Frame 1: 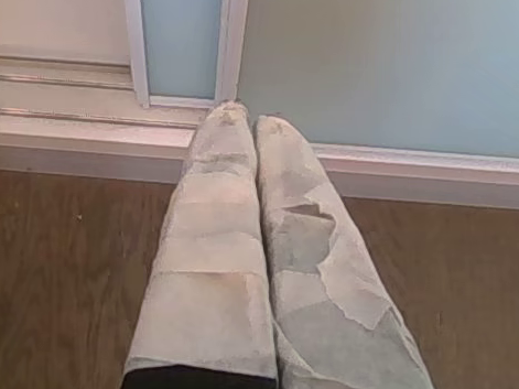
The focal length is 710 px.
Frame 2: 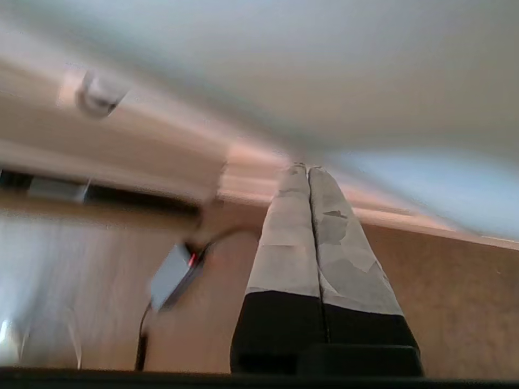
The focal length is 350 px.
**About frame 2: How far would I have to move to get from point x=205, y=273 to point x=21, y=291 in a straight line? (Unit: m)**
1.402 metres

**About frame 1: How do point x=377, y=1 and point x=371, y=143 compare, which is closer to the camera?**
point x=377, y=1

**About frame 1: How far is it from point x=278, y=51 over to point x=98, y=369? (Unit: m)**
0.361 metres

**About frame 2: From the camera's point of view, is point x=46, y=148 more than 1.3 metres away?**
nope

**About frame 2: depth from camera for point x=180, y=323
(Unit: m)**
1.136 metres

